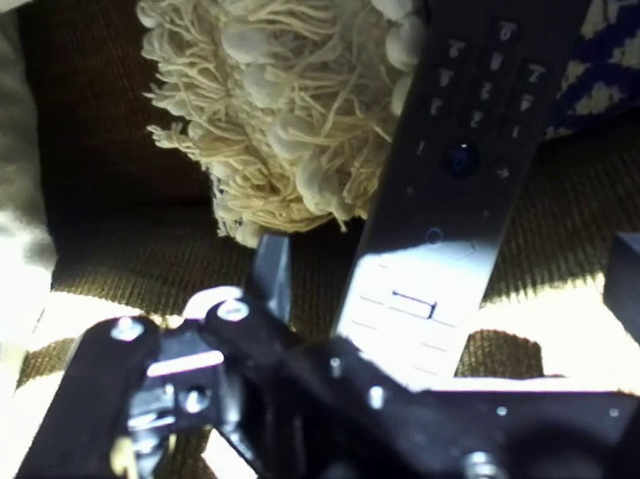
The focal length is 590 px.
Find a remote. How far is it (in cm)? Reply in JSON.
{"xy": [513, 1], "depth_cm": 17.7}
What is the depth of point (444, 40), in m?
0.18
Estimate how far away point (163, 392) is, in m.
0.11
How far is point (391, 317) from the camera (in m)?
0.20
